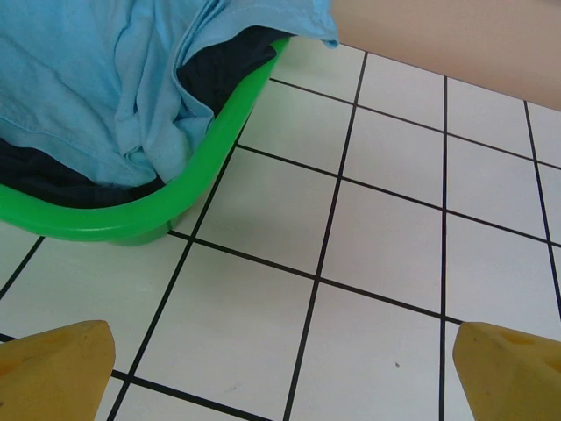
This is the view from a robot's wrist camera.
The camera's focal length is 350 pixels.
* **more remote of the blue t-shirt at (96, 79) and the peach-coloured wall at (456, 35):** the peach-coloured wall
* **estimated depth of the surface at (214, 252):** 259mm
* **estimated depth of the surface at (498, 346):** 77mm
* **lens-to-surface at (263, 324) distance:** 238mm
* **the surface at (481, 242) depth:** 300mm
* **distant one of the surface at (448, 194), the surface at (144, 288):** the surface at (448, 194)
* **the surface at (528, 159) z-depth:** 362mm
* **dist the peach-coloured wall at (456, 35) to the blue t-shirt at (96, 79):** 374mm
